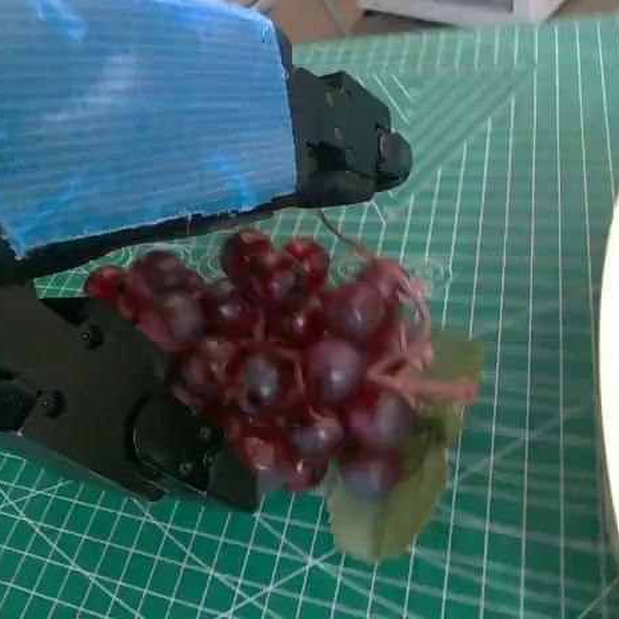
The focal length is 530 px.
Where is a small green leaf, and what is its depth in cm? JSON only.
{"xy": [372, 531], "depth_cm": 15.0}
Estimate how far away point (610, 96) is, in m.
0.25
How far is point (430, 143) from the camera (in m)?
0.26
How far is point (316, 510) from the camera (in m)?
0.16
